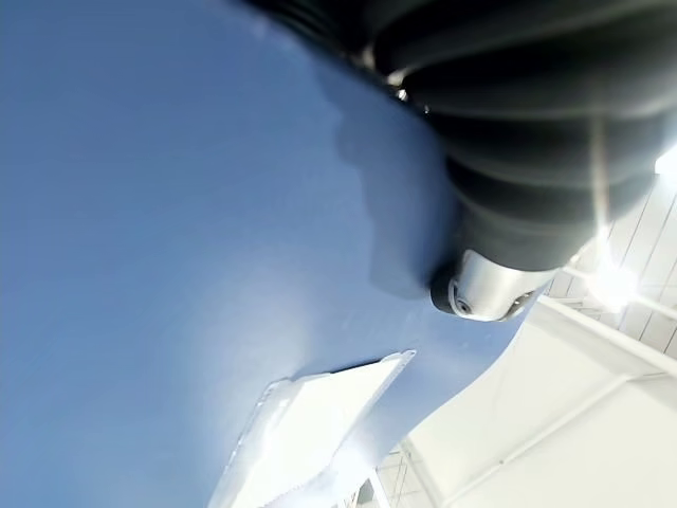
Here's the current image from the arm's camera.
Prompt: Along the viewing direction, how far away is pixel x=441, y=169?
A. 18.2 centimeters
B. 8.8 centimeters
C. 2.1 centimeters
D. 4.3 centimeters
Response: B.

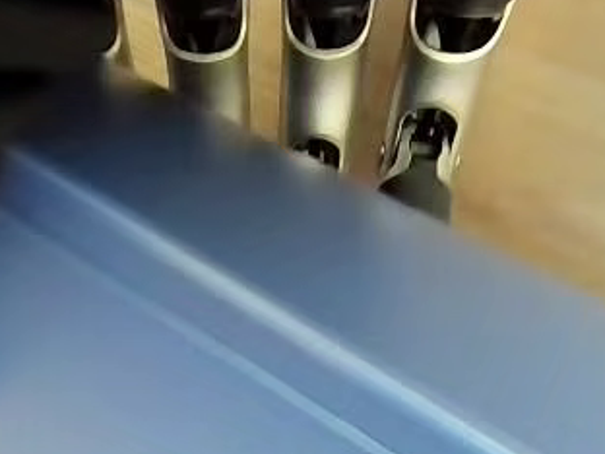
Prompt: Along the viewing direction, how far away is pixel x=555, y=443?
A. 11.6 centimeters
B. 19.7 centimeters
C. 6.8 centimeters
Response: C.

